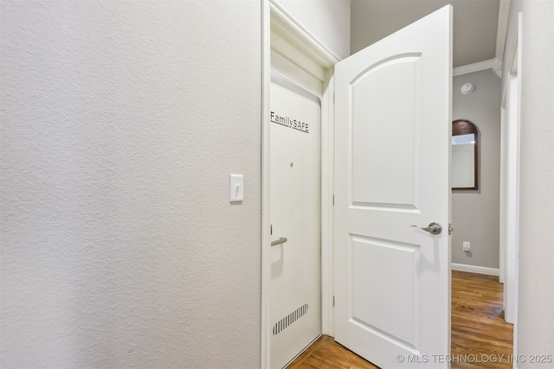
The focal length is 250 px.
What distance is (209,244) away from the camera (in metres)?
0.93

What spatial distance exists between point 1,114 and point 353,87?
1649 mm

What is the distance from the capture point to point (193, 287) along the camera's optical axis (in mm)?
878

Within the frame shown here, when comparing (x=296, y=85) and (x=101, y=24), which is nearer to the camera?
(x=101, y=24)

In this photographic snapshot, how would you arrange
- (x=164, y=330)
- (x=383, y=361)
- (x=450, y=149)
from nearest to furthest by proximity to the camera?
(x=164, y=330) → (x=450, y=149) → (x=383, y=361)

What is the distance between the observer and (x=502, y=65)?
2.87m

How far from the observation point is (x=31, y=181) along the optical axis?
1.84 feet

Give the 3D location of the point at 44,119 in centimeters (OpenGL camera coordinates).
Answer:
(-53, 15, -58)

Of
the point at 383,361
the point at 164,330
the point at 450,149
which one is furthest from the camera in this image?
the point at 383,361

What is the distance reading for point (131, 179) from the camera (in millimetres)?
718

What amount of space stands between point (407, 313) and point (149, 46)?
1699mm

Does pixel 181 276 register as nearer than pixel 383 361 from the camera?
Yes

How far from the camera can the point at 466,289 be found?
2713mm

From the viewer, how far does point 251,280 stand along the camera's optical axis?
110 centimetres

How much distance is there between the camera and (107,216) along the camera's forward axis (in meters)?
0.67

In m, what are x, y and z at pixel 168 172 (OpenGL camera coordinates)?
(-0.35, 0.04, -0.80)

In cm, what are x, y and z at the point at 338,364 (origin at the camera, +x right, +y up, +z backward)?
(37, -110, -153)

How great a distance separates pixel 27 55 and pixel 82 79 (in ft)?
0.33

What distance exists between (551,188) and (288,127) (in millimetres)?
1158

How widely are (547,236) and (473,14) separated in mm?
2384

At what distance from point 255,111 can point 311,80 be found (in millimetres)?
810

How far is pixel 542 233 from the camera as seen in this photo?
2.67 ft

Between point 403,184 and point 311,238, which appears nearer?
point 403,184
